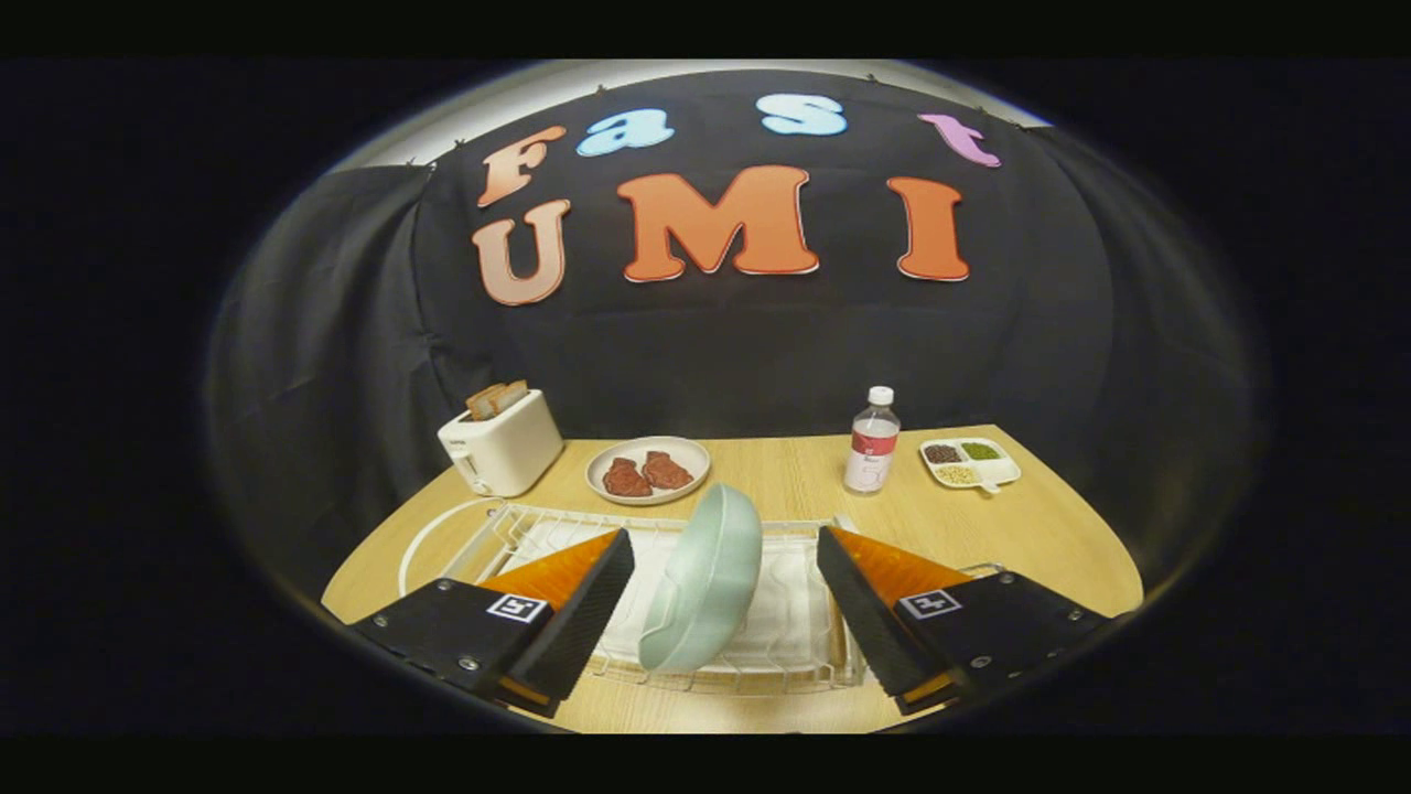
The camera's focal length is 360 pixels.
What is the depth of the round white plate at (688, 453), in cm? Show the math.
Actual span ≈ 20.2 cm
Edges: (587, 477), (710, 464)
Span in pixels = √((710 − 587)² + (477 − 464)²) = 124 px
Depth = focal length × actual span ÷ span in pixels = 360 × 20.2 ÷ 124 = 58.6 cm
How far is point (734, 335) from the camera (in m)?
0.646
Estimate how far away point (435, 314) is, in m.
0.722
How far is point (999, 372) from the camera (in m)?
0.577
